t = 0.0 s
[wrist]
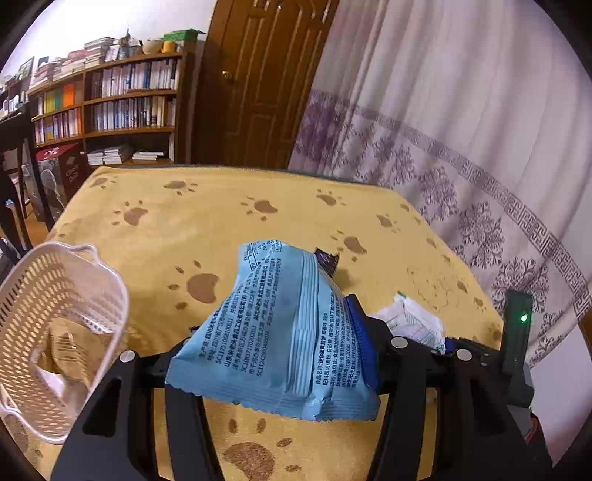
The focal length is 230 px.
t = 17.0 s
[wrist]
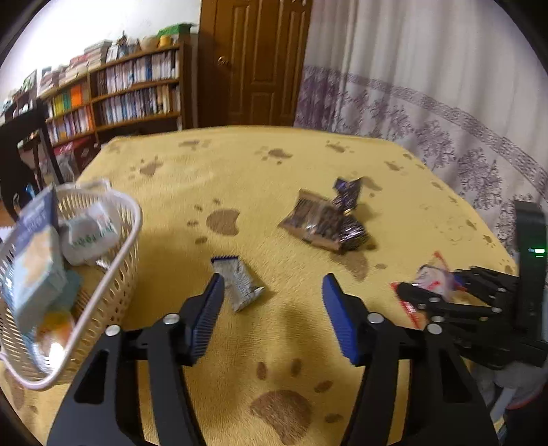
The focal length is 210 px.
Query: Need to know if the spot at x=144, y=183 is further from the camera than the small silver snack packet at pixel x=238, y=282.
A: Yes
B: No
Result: A
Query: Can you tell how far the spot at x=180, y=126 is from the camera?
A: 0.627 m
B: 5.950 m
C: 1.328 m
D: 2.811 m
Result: C
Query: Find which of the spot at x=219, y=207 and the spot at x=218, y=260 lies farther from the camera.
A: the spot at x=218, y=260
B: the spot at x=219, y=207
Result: B
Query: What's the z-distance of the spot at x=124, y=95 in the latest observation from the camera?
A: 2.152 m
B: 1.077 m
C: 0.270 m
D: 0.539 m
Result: B
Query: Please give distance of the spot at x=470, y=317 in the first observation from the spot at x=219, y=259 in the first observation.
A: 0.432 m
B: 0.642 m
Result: A
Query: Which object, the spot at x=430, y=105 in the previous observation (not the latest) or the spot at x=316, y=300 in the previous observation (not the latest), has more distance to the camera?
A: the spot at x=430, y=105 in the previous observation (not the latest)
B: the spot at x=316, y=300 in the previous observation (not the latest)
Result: A
